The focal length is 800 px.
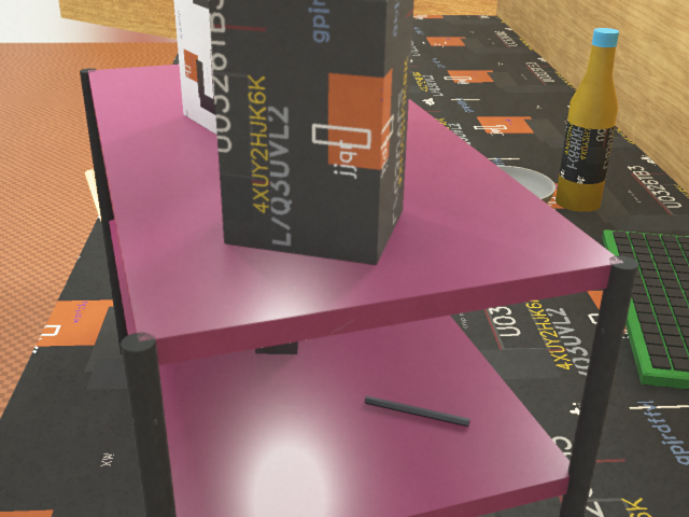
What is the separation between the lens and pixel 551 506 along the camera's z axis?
0.60 m

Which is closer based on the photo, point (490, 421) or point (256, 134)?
point (256, 134)

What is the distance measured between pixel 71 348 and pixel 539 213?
525 mm

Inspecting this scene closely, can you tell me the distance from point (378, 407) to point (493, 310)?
1.292ft

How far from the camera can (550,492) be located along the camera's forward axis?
434 millimetres

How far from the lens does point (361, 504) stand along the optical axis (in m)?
0.41

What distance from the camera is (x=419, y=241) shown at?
38.8 cm

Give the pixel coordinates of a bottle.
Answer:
[590, 129]

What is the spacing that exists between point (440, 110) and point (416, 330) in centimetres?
94.8

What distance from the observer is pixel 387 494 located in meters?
0.42

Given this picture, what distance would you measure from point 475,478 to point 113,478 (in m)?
0.32

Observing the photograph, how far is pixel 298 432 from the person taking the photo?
1.511 ft

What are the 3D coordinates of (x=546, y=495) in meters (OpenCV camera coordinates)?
(0.109, 0.128, 0.434)

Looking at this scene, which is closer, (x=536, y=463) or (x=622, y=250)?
(x=536, y=463)

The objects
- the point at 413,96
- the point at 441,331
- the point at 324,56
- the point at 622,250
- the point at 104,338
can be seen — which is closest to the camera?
the point at 324,56

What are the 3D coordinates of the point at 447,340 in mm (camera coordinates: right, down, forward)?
(70, 56, 544)

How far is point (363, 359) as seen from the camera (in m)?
0.52

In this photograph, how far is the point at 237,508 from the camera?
1.341 ft
